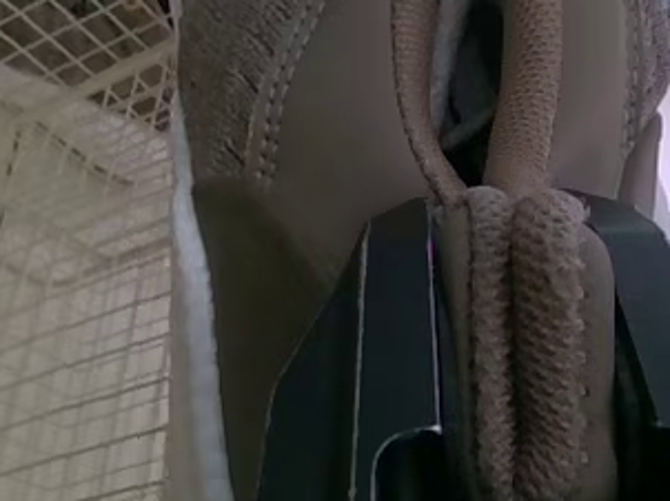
**Question:** Could you figure out which of the point at (240, 271) and the point at (575, 464) is farther away?
Options: the point at (575, 464) | the point at (240, 271)
**Answer:** the point at (240, 271)

**Question:** Of the two, the point at (624, 344) and the point at (577, 3), which is closest to the camera?
Options: the point at (577, 3) | the point at (624, 344)
**Answer:** the point at (624, 344)

**Question:** Based on this photo, what's the distance between the point at (575, 464) and the point at (240, 271)?
Options: 5.5 in | 2.1 in | 3.4 in
**Answer:** 2.1 in

